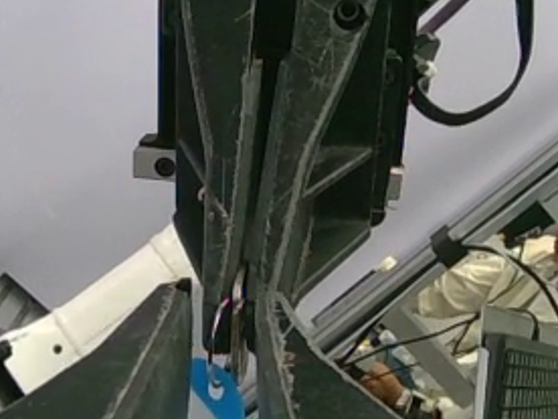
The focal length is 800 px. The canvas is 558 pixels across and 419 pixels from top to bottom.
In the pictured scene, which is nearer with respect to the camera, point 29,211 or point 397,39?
point 397,39

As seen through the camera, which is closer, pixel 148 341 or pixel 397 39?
pixel 148 341

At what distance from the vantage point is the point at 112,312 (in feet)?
1.858

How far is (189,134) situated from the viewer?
8.44 inches

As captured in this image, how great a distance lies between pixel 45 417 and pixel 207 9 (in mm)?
123

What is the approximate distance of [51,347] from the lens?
1.830 feet

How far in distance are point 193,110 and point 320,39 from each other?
4.6 centimetres

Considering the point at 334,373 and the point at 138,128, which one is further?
the point at 138,128

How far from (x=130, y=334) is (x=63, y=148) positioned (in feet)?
2.468

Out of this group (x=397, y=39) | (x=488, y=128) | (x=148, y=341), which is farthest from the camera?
(x=488, y=128)

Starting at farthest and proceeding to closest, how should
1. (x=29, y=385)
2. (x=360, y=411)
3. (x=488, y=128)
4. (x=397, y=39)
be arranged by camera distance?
(x=488, y=128) → (x=29, y=385) → (x=397, y=39) → (x=360, y=411)

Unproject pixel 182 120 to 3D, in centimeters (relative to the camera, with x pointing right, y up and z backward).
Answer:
(-2.6, 2.4, -21.7)

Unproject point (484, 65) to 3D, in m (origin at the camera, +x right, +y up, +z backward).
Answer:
(0.202, 0.142, -0.795)

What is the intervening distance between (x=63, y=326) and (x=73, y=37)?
348 mm

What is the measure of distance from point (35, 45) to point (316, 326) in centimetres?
42.5

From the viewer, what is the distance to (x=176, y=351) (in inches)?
4.73

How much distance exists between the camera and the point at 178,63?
0.702 feet

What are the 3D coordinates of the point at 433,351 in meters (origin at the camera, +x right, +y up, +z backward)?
(0.177, -0.163, -0.921)

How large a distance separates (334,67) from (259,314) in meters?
0.074

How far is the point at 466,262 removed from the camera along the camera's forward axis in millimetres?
854

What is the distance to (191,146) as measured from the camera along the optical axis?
21.1 centimetres

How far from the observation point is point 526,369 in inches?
30.93

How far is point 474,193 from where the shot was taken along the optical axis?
0.843 meters
